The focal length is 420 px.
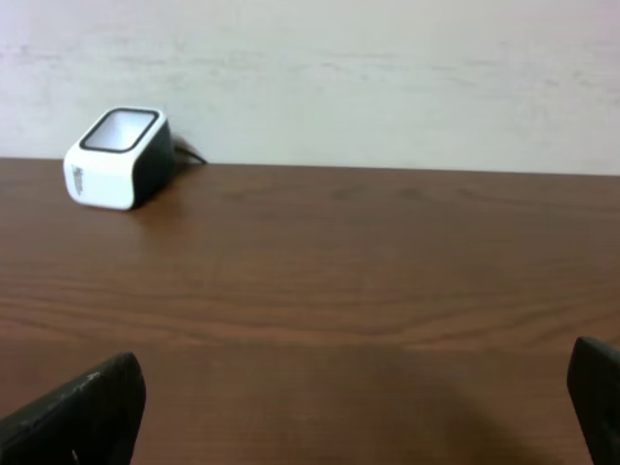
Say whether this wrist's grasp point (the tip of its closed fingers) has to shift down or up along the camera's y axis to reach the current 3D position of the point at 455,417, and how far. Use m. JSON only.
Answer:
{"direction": "down", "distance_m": 0.087}

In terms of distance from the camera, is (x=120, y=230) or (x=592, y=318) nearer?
(x=592, y=318)

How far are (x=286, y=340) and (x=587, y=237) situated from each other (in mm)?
362

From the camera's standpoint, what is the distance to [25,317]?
0.357 m

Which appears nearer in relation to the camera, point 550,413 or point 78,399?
point 78,399

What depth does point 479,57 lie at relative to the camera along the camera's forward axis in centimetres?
52.5

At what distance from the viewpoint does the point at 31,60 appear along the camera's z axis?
57.3cm

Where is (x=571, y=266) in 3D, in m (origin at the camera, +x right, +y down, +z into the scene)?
(0.265, 0.035, 0.402)

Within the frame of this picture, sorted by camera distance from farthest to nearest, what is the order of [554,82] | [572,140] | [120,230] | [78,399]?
[572,140], [554,82], [120,230], [78,399]

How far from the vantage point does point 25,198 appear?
536 millimetres

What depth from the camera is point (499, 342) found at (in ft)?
1.048

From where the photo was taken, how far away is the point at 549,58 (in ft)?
1.701

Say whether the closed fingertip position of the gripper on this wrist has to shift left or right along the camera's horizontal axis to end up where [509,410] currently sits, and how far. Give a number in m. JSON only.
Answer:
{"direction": "right", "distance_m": 0.126}

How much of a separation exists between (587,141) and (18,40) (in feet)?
2.551

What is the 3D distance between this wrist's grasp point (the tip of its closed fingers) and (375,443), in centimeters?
18.9

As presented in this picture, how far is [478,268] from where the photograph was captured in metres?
0.405

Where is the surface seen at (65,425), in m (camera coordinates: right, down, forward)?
(-0.040, 0.032, 0.073)

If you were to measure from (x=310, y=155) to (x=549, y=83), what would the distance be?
0.341m

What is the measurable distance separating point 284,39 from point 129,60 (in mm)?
206

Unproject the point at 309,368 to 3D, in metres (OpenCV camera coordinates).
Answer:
(0.000, 0.099, 0.304)

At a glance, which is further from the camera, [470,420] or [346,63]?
[346,63]

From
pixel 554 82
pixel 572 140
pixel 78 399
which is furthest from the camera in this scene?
pixel 572 140

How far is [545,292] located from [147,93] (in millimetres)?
543

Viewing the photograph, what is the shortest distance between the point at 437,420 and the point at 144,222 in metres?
0.371

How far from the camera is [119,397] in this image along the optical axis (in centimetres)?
8.8

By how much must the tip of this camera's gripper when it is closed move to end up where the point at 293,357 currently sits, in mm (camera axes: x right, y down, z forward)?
(-19, 58, 220)

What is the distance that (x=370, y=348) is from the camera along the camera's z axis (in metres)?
0.320
